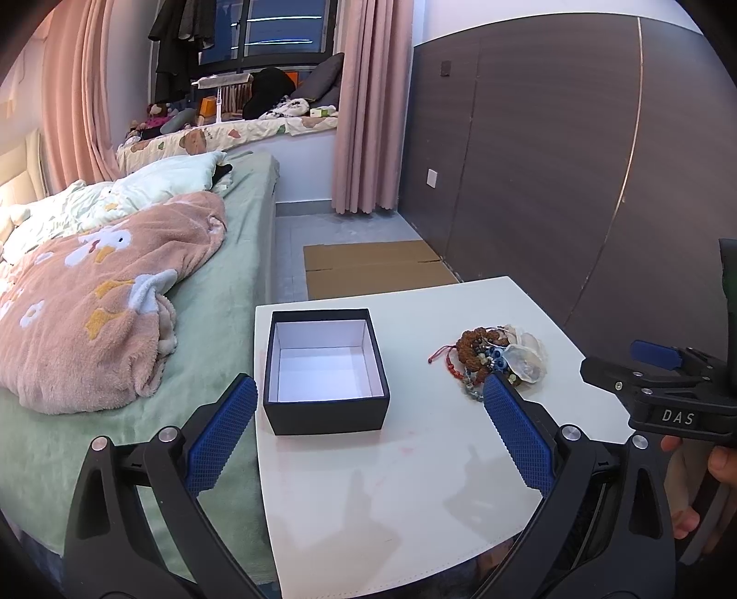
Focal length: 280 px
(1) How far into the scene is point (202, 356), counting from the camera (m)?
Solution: 0.305 m
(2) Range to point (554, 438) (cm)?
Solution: 6.3 cm
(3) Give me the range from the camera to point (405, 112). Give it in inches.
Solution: 58.6 in
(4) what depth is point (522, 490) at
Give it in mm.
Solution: 196 mm
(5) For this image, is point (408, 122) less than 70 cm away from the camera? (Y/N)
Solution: N
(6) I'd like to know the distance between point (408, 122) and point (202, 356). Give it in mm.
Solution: 1781 mm
